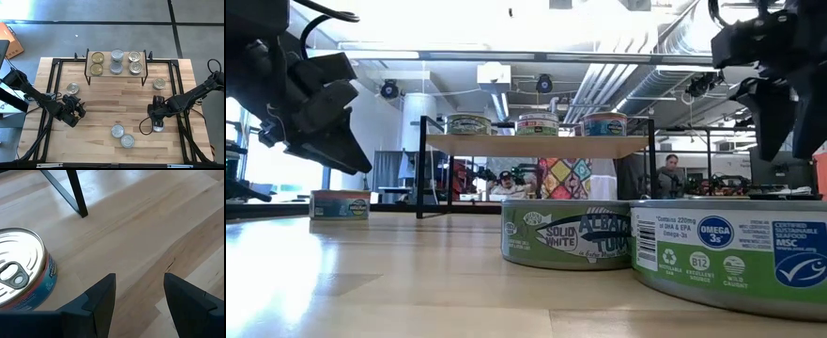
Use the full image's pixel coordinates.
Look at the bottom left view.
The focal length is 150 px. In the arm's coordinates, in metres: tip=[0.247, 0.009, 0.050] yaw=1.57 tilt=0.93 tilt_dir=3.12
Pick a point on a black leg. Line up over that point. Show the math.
Black leg: pixel (77, 195)
Going straight down, the gripper lands at: (136, 304)
Error right in the picture ≈ -0.075 m
Error up in the picture ≈ 0.130 m
Picture right, in the arm's axes = (cos(yaw), sin(yaw)) = (cos(1.57), sin(1.57)) = (0.001, 1.000)
Picture up, in the arm's axes = (-sin(yaw), cos(yaw)) = (-1.000, 0.001)
Move = error right * picture right + error up * picture up = -0.075 * (0.001, 1.000) + 0.130 * (-1.000, 0.001) = (-0.130, -0.075) m
New position = tip + move = (0.247, 0.009) + (-0.130, -0.075) = (0.117, -0.066) m
Length of the move = sqrt((-0.130)^2 + (-0.075)^2) = 0.150 m
Already lined up (within 0.02 m)? 0.150 >= 0.02, so no
